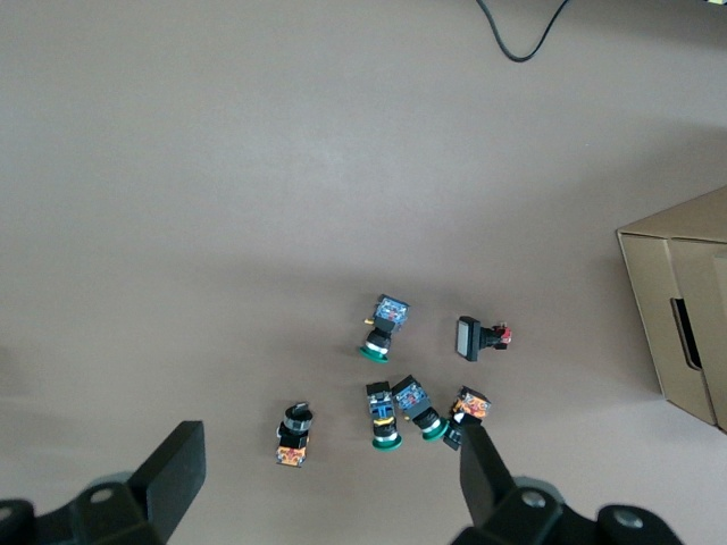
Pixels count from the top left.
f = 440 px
Input: Vertical offset of the cardboard box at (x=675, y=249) w.r.t. gripper axis, end-effector frame. I need it in centimeters.
Output: 5.2 cm up
Input: Please report the left/right offset of the cardboard box from the gripper. I need it in centimeters.
Output: 33.5 cm right
Input: Project the fingertip-to-cardboard box vector onto the approach axis: how long is it in centimeters?
Output: 29.5 cm
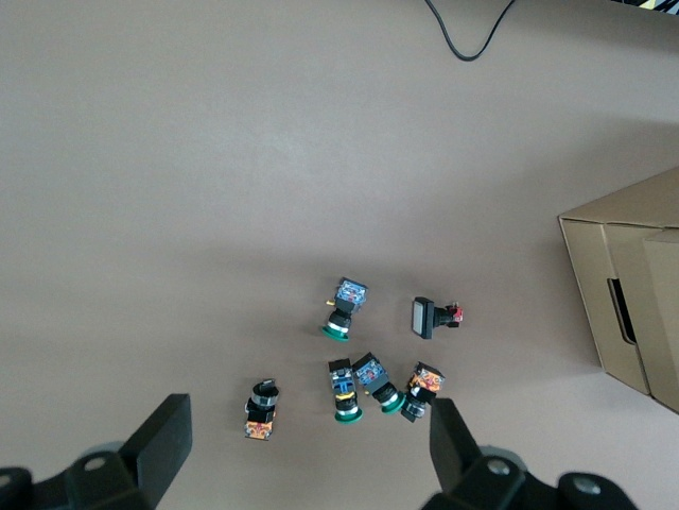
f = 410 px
Input: Vertical offset of the cardboard box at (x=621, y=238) w.r.t. gripper axis, end-effector frame. I need it in centimeters.
Output: 4.6 cm up
Input: Please report the left/right offset of the cardboard box from the gripper. I need it in centimeters.
Output: 32.0 cm right
Input: Project the fingertip-to-cardboard box vector onto the approach axis: how long is it in centimeters?
Output: 28.8 cm
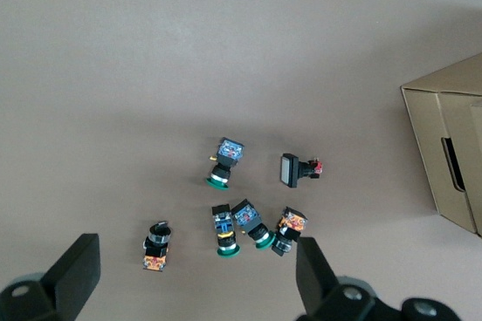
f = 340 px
Input: Vertical offset of the cardboard box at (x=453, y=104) w.r.t. gripper axis, end-effector frame. I need it in centimeters.
Output: 4.9 cm up
Input: Please report the left/right offset of the cardboard box from the gripper. I need it in centimeters.
Output: 31.9 cm right
Input: Project the fingertip-to-cardboard box vector onto the approach axis: how long is it in centimeters?
Output: 28.6 cm
